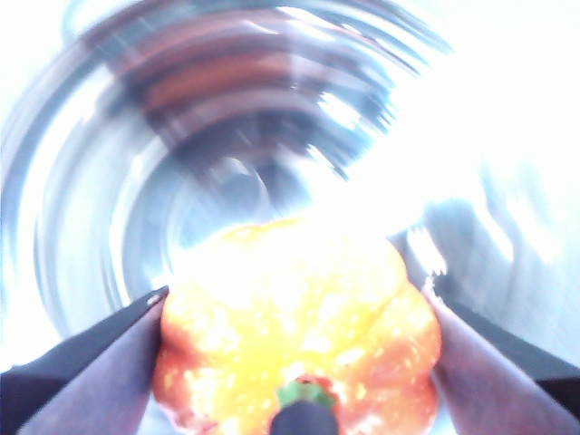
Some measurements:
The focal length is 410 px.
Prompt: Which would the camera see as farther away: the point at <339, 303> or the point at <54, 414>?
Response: The point at <339, 303>

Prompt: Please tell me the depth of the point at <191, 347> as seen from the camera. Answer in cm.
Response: 9.2 centimetres

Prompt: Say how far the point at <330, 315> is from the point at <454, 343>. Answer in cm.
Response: 3.2 centimetres

